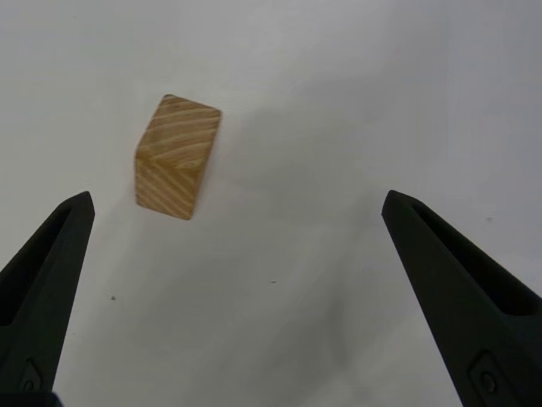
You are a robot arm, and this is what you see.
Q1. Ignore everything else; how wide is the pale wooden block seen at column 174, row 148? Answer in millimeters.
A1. That'd be about 26 millimeters.

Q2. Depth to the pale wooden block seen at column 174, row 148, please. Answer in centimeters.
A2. The pale wooden block seen at column 174, row 148 sits about 14.2 centimeters away.

